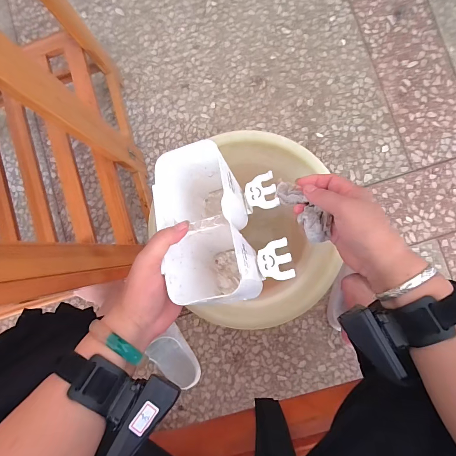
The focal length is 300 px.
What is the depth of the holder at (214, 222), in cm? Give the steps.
Edge pixels: (188, 144), (220, 302)
Actual size ≈ 17.9 cm
Size in the image = sqrt((220 - 188)^2 + (302 - 144)^2) = 161 px
Distance from the camera = focal length * actual size / size in the image = 300 * 17.9 / 161 = 33.4 cm
